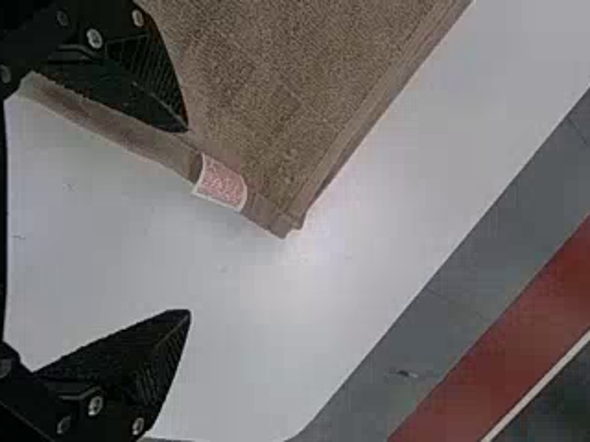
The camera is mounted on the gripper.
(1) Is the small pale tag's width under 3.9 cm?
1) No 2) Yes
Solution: 2
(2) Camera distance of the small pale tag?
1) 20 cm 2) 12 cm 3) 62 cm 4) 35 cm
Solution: 1
